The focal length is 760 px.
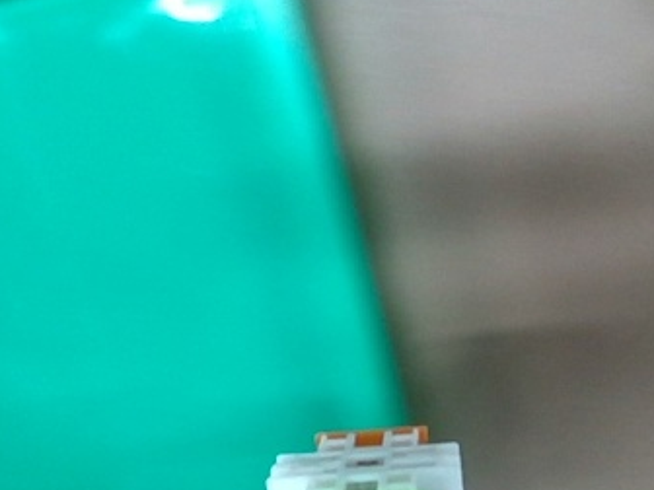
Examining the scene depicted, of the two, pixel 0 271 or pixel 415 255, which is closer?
pixel 415 255

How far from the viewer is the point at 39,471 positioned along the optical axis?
12.59 inches

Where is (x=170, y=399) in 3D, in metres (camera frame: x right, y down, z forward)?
(-0.060, 0.060, 0.297)

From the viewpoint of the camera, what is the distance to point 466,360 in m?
0.27

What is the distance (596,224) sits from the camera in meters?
0.25

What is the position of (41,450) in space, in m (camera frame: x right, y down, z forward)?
(-0.115, 0.084, 0.316)

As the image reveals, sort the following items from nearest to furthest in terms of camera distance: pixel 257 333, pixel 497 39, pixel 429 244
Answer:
1. pixel 497 39
2. pixel 429 244
3. pixel 257 333

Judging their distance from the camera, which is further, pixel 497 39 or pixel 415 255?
pixel 415 255

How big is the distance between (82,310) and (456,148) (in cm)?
15.1

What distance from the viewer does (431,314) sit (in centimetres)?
26.7

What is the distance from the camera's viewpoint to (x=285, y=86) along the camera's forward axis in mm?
233

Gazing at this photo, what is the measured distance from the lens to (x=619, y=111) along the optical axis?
235 millimetres

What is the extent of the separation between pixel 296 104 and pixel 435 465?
12.5 centimetres

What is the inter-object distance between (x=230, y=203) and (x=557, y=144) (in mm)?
113

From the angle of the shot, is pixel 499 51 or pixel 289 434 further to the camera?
pixel 289 434

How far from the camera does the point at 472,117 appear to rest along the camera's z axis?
245 millimetres

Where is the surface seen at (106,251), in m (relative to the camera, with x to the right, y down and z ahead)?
(-0.079, 0.003, 0.285)

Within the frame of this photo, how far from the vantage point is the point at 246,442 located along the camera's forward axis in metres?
0.30

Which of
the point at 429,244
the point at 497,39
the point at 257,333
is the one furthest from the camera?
the point at 257,333

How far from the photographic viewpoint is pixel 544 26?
233mm

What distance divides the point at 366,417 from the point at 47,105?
0.498 ft

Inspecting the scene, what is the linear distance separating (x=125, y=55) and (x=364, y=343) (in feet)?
0.40

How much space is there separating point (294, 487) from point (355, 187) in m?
0.13
